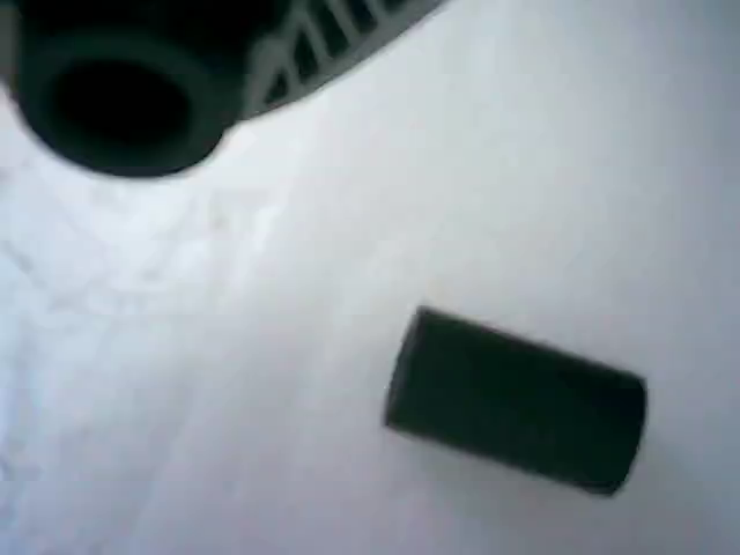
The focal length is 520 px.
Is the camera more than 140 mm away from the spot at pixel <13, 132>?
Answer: yes
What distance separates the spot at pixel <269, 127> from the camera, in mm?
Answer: 184 mm
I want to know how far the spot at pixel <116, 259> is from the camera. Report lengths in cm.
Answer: 18.5 cm
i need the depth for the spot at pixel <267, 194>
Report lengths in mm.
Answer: 188 mm
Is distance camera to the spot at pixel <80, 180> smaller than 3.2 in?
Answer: no
